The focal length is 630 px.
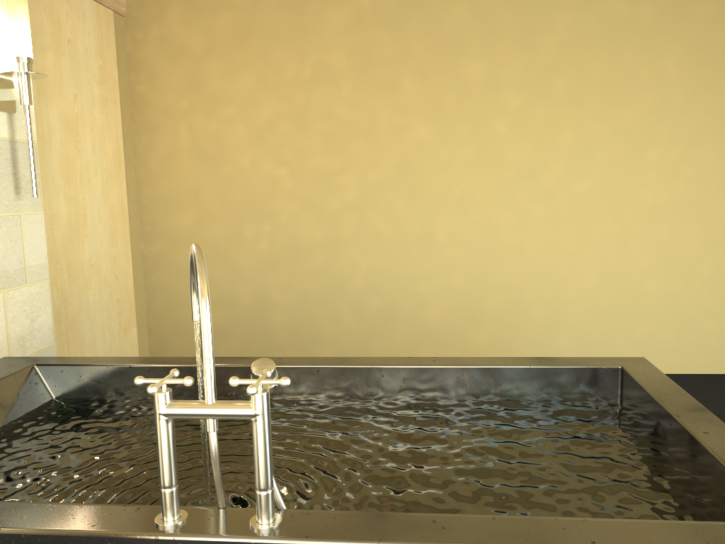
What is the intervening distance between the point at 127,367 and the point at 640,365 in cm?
160

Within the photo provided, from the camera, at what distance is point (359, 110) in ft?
13.8

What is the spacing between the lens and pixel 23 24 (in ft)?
8.24

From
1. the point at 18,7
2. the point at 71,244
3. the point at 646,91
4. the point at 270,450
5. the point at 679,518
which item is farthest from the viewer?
the point at 646,91

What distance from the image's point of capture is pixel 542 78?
4055 millimetres

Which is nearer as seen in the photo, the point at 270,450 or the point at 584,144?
the point at 270,450

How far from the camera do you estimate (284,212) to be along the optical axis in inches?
171

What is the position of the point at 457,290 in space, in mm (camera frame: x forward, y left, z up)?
(4284, -645, -188)

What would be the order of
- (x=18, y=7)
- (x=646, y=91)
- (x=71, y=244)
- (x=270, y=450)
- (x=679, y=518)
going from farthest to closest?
(x=646, y=91) > (x=71, y=244) > (x=18, y=7) > (x=679, y=518) > (x=270, y=450)

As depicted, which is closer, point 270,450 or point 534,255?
point 270,450

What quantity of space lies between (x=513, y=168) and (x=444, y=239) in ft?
2.12

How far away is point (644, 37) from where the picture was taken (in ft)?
13.0

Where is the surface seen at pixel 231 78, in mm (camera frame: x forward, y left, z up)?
(4284, 891, 1251)

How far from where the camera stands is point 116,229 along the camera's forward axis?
413cm

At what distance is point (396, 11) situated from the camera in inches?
162

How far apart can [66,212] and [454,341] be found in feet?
8.44

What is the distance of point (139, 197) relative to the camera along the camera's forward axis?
14.6 feet

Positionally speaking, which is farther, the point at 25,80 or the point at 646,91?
the point at 646,91

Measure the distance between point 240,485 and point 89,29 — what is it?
3.41 m

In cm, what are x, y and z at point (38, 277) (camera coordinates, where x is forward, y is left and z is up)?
(279, 144, -7)

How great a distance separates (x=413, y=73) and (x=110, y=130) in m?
2.01

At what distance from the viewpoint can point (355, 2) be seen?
413 centimetres

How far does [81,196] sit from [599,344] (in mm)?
3430
